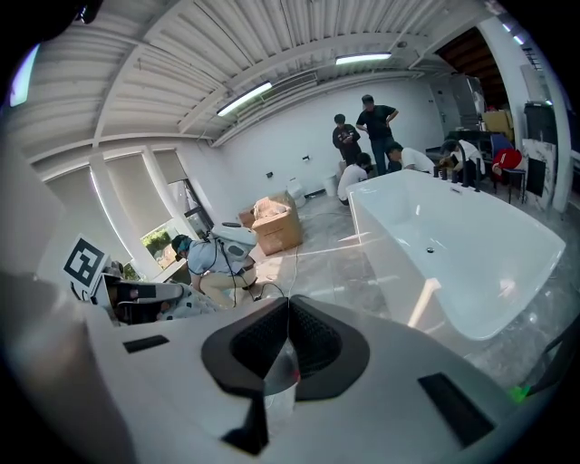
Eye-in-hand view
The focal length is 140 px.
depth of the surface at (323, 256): 4.7 feet
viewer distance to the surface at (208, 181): 9.7 feet
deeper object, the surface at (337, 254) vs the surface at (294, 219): the surface at (294, 219)
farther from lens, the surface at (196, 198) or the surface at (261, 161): the surface at (261, 161)
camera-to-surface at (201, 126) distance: 8.2 feet
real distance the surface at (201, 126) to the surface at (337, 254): 13.0 feet
